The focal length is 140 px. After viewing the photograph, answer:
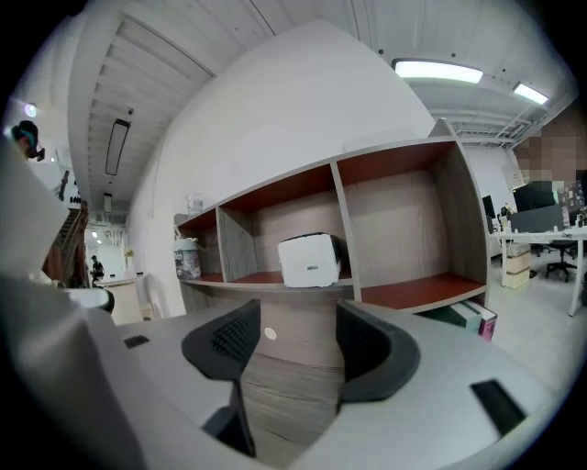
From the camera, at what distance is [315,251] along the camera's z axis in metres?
0.193

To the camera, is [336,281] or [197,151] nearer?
[336,281]

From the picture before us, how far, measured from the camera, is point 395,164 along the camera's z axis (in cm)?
23.7

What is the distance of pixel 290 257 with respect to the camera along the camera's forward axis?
0.207 metres

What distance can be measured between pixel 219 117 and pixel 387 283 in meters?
1.087

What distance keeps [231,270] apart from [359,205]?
0.373m

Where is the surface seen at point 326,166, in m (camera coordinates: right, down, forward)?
(0.056, -0.127, 0.241)

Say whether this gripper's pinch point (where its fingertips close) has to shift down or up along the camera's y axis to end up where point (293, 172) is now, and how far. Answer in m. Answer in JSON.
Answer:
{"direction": "up", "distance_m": 0.176}

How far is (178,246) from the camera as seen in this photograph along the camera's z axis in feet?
1.340

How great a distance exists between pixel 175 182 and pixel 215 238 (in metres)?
0.674

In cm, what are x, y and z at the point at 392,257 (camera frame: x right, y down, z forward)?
(23.1, 5.5, 29.3)

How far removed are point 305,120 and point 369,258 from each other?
18.61 inches

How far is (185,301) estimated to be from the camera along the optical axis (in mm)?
443

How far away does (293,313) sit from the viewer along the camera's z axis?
15.20 inches

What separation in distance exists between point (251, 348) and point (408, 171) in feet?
1.366

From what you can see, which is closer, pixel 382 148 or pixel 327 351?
pixel 382 148

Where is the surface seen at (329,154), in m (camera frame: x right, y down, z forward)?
(0.096, -0.229, 0.360)

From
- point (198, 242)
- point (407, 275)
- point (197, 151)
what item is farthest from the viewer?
point (197, 151)

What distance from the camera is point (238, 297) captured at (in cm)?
47.5

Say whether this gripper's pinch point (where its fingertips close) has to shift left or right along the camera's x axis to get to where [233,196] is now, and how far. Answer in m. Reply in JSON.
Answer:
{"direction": "left", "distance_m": 0.150}

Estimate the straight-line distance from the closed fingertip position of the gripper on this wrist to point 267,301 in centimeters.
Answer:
36.9

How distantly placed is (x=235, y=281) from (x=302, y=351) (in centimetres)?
31.5

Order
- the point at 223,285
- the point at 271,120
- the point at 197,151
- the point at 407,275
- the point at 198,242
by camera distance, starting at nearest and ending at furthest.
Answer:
the point at 407,275
the point at 223,285
the point at 271,120
the point at 198,242
the point at 197,151

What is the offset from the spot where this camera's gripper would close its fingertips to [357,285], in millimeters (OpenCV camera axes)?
(106, 31, 101)

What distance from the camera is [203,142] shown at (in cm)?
64.2

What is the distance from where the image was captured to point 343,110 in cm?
34.2

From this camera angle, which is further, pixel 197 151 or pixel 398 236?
pixel 197 151
